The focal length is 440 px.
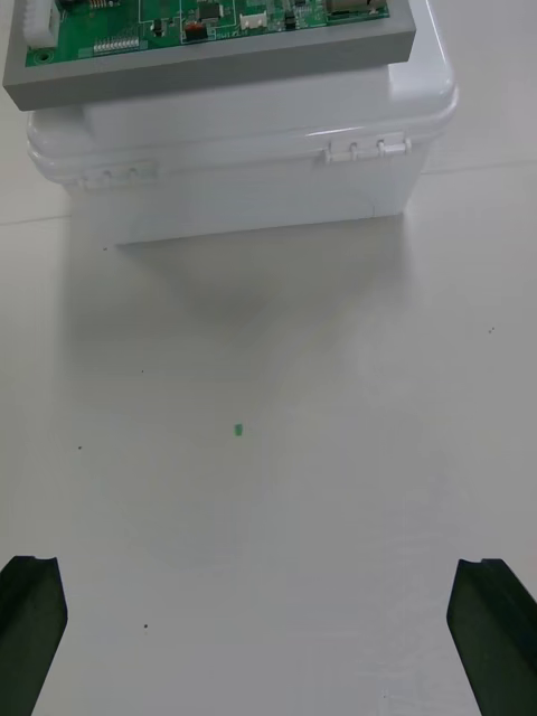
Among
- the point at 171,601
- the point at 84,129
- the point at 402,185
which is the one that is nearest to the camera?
the point at 84,129

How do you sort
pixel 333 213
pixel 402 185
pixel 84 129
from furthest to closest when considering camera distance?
pixel 333 213 > pixel 402 185 > pixel 84 129

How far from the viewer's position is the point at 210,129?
0.242 metres

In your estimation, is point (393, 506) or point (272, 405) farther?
point (272, 405)

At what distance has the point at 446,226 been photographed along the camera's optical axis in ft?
1.114

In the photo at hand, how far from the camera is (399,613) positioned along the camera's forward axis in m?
0.259

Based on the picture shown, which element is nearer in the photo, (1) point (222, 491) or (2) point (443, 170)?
(1) point (222, 491)

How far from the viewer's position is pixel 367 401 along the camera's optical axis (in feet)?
0.990

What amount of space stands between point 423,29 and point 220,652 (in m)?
0.379

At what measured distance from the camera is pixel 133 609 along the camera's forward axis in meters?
0.269

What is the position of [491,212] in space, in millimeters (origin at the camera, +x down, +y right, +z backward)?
(-115, 179, -341)

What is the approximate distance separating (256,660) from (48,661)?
21.1cm

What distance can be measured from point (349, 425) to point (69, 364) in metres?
0.207

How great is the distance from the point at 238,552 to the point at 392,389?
0.147 meters

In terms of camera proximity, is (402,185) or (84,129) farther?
(402,185)

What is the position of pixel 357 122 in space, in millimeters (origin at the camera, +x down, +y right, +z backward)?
(-133, 53, -244)

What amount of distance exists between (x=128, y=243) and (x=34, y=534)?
8.71 inches

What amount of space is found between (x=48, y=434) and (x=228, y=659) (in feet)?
0.615

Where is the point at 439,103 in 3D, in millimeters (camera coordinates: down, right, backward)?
(-141, 97, -239)

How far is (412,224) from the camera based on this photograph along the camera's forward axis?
0.342 metres

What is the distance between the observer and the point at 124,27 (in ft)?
0.685

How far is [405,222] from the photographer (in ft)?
1.127

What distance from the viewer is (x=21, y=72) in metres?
0.204
